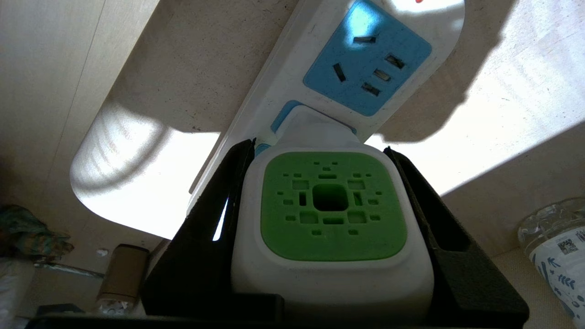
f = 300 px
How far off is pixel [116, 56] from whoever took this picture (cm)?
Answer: 91.1 centimeters
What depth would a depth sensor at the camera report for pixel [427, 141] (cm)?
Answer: 18.3 centimeters
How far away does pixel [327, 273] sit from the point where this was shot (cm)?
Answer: 6.5 centimeters
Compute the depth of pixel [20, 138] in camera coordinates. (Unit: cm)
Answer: 109.2 centimeters
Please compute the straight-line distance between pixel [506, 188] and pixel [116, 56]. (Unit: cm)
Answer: 105.0 centimeters
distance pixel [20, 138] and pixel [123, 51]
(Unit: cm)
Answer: 58.7 centimeters
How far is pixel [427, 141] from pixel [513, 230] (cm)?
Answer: 16.5 centimeters
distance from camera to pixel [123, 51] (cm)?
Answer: 90.1 centimeters
